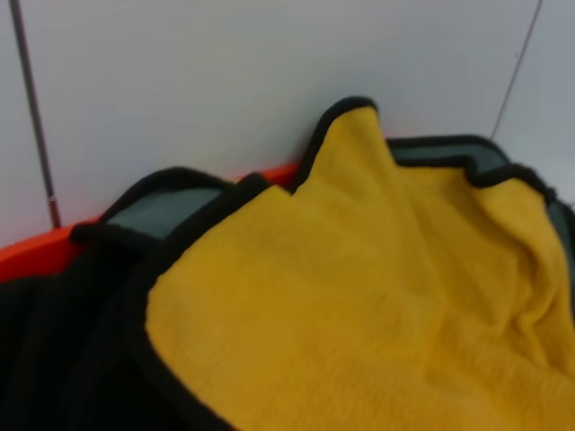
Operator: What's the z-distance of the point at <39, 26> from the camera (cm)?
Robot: Approximately 23.3 centimeters.
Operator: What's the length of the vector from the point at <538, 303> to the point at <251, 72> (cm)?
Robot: The distance is about 22.2 centimeters.
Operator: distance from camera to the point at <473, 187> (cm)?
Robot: About 35.4 centimeters.
